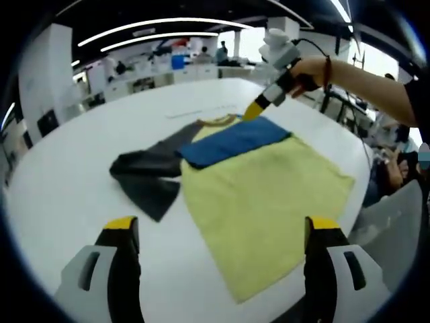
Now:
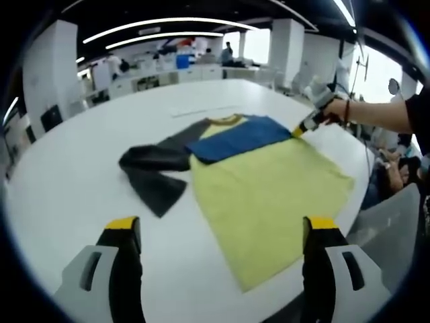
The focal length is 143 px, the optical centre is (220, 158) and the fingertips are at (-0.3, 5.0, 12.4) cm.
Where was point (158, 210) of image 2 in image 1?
[152, 216]
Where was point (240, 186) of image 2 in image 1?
[233, 191]
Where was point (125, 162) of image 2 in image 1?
[116, 170]
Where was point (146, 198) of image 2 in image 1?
[139, 205]
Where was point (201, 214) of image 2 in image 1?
[193, 221]
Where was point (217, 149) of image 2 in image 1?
[209, 153]
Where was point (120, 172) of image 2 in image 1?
[112, 180]
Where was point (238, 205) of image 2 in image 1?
[231, 211]
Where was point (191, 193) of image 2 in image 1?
[183, 200]
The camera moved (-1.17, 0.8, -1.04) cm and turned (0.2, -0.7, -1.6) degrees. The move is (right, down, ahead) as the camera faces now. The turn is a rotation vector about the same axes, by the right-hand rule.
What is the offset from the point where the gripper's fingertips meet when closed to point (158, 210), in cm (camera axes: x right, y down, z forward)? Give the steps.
Match in image 1: (152, 216)
Lens distortion: too large to triangulate
Depth ~ 20.2 cm
Right of the camera ~ -9.9 cm
Down from the camera ~ 8.4 cm
Offset = (right, down, depth) - fingertips = (-9.9, 8.4, 20.2) - (-0.3, 5.0, 12.4) = (-9.6, 3.4, 7.8) cm
Would the fingertips close on that exact spot? no
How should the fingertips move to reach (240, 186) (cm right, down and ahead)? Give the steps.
Match in image 1: (233, 191)
Lens distortion: small
With the camera's turn undone = (233, 191) rotated by (-0.2, 0.7, 1.6) degrees = (234, 192)
Disparity in x = 234 - 240 = -6 px, too small to triangulate
Depth ~ 24.9 cm
Right of the camera ~ 3.5 cm
Down from the camera ~ 5.1 cm
Offset = (right, down, depth) - fingertips = (3.5, 5.1, 24.9) - (-0.3, 5.0, 12.4) = (3.8, 0.1, 12.5) cm
Would the fingertips close on that exact spot? no
